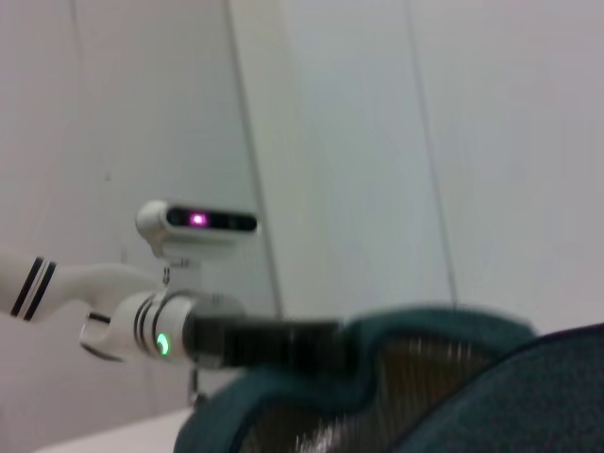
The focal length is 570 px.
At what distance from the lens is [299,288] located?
1.35 metres

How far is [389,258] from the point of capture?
0.89 m

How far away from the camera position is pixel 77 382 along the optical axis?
144.2cm

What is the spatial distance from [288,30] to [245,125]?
1.418ft

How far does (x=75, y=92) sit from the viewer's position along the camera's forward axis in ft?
4.56

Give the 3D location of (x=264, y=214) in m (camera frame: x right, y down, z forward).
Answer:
(-0.114, -0.035, 1.482)

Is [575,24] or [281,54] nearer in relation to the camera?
[575,24]

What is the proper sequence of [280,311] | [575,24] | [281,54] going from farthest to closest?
[280,311]
[281,54]
[575,24]

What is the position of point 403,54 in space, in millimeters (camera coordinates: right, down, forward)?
(122, -223, 737)

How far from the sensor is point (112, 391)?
146.3cm

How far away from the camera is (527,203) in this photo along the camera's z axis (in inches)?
22.88

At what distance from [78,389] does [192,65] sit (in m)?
0.86

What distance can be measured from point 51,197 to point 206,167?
0.38 metres

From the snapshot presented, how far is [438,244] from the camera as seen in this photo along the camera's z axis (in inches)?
29.69

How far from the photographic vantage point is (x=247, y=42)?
1329mm

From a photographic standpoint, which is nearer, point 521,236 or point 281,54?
point 521,236

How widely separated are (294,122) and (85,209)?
603 mm

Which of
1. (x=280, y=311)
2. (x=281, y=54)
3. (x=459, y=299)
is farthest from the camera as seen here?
(x=280, y=311)

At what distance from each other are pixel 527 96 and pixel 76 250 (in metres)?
1.17

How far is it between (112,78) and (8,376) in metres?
0.77

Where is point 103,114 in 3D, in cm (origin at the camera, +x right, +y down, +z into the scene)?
(-50.2, -27.8, 140.9)

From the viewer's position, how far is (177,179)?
1.46m

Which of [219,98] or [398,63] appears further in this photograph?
[219,98]
